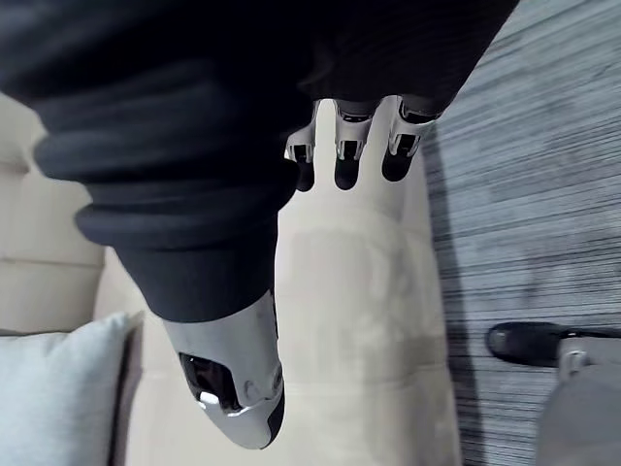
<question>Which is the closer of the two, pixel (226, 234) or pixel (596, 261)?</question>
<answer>pixel (226, 234)</answer>
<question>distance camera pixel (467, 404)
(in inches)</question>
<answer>19.6</answer>
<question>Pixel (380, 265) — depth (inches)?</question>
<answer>14.0</answer>
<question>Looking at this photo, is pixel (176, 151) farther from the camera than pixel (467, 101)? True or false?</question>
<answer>False</answer>
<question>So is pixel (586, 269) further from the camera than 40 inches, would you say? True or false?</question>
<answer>False</answer>
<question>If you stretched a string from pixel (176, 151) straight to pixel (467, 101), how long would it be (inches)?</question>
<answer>28.8</answer>
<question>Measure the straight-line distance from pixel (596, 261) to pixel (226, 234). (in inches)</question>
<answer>24.1</answer>
